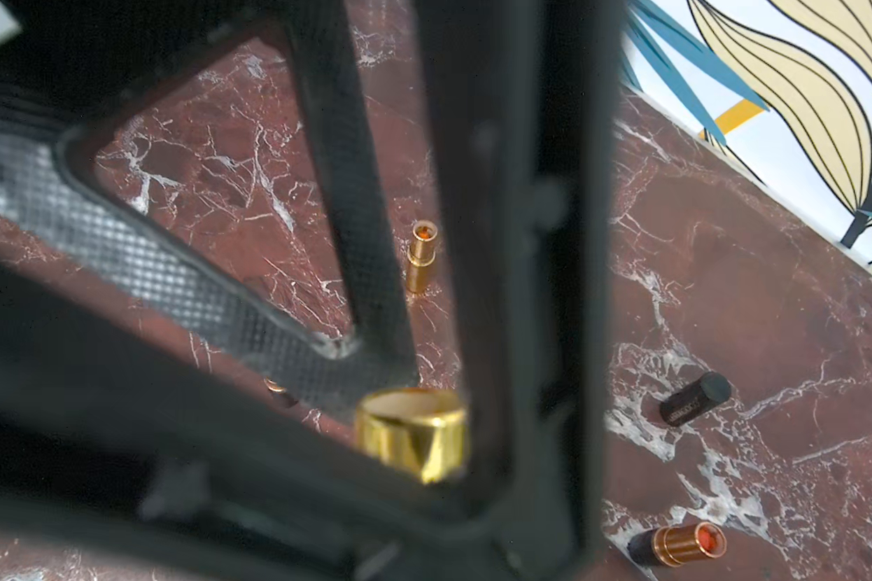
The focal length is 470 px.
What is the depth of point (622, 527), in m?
0.30
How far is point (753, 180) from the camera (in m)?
0.47
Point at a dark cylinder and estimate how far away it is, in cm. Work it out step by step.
Location: (705, 395)
Opposite edges: (661, 416), (727, 380)
Size in pixels = sqrt((727 - 661)^2 + (416 - 380)^2) = 75 px
Actual size: about 4.7 cm
Distance = focal length * actual size / size in pixels = 470 * 4.7 / 75 = 29.5 cm
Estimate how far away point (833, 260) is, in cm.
41.3
